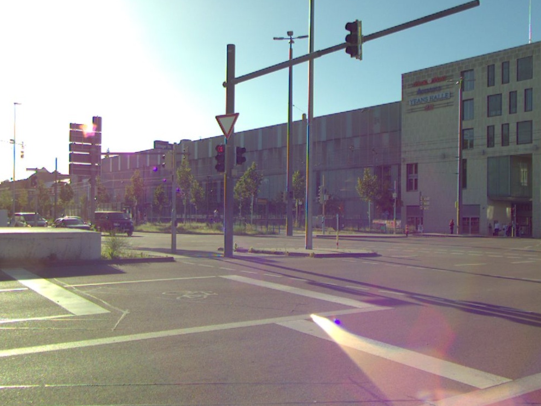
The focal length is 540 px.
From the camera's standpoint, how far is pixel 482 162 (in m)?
68.6

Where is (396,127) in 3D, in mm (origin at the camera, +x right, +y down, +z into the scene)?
(17159, -9978, 77586)

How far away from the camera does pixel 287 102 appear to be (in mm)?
41250

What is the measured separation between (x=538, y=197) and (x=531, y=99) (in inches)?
416

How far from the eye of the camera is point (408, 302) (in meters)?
8.72

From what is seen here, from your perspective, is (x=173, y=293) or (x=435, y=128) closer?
(x=173, y=293)

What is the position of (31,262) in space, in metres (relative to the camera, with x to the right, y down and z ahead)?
(-5.52, 1.32, 11.84)

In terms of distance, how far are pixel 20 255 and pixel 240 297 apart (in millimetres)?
6420

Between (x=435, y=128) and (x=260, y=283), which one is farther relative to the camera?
(x=435, y=128)

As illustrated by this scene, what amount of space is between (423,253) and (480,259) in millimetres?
1875

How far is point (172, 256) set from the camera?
553 inches

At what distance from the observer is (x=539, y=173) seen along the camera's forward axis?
212ft

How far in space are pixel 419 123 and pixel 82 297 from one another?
2808 inches

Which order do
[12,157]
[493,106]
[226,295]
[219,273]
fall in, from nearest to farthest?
[226,295] → [219,273] → [12,157] → [493,106]

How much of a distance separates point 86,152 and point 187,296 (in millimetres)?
25779

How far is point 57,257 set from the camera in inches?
481

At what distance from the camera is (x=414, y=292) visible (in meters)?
9.74

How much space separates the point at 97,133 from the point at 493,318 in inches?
1128

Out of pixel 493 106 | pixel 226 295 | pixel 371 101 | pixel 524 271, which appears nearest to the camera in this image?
pixel 226 295

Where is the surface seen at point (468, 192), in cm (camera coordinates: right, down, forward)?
(2390, -118, 6963)

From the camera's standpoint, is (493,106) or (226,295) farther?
(493,106)

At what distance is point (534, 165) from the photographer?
64.4m

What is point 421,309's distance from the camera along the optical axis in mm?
8133
